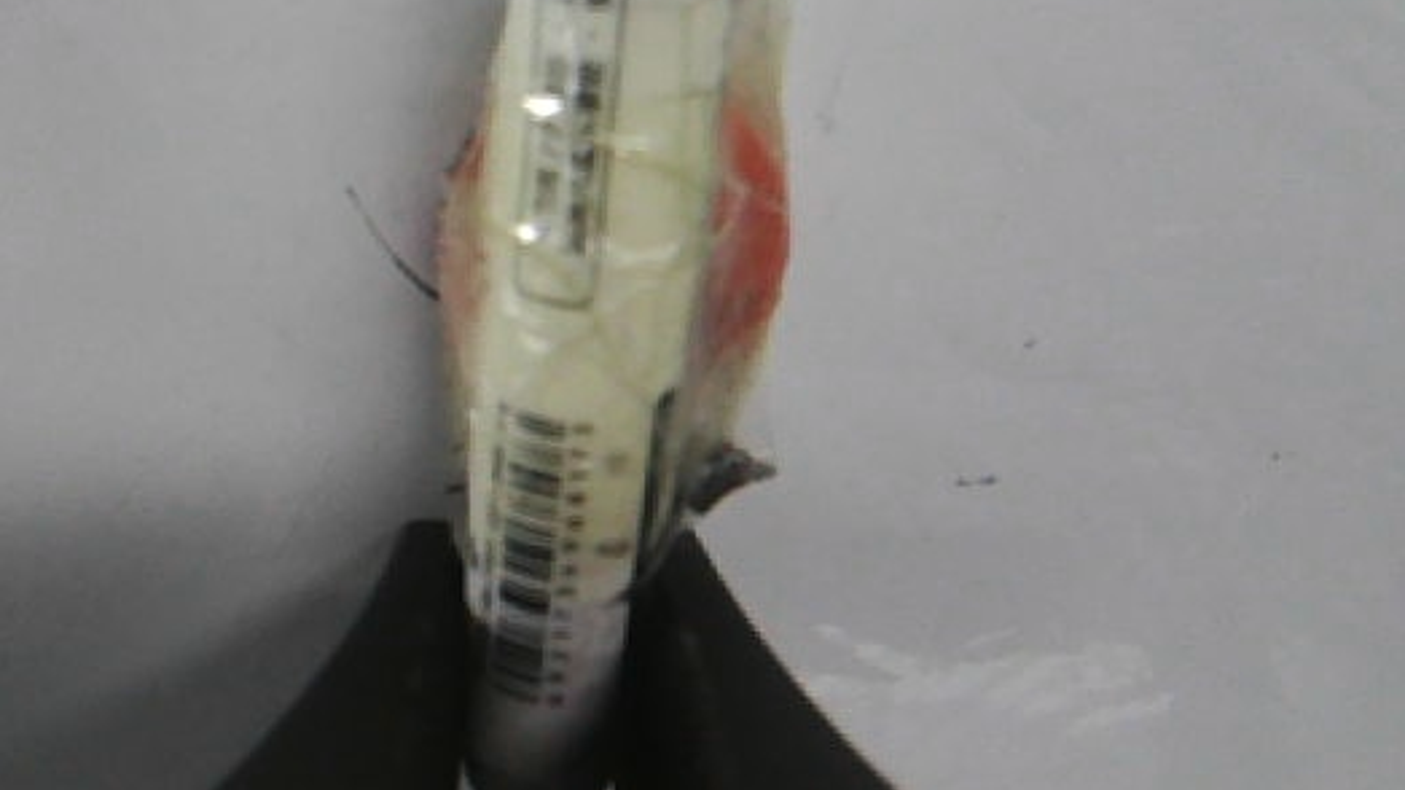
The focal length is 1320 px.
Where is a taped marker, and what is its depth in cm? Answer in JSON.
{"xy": [595, 304], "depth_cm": 9.1}
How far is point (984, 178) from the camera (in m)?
0.118
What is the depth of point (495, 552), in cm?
9.9
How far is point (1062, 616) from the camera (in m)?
0.135
